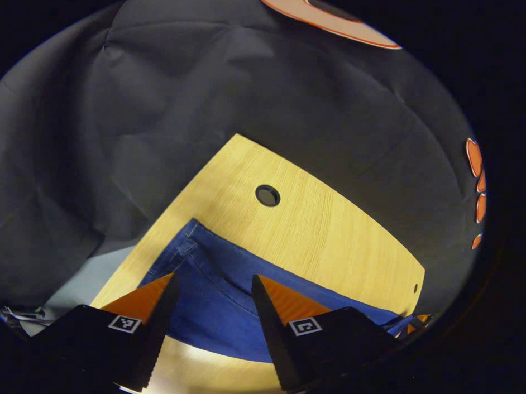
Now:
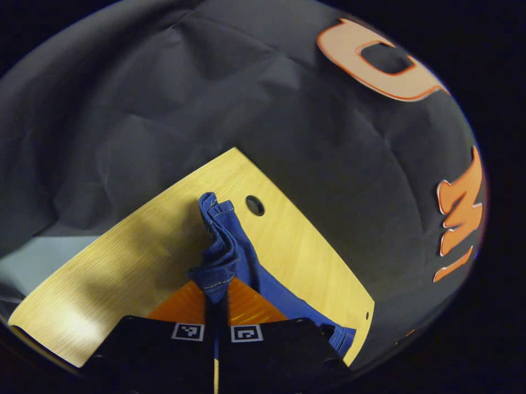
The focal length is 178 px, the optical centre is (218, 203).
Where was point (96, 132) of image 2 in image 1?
[96, 158]
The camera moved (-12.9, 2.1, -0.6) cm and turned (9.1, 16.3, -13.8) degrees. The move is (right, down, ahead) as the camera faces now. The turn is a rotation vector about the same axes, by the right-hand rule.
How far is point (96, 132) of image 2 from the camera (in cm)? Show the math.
In image 1: (96, 158)
Lens distortion: too large to triangulate
Depth ≈ 37.4 cm
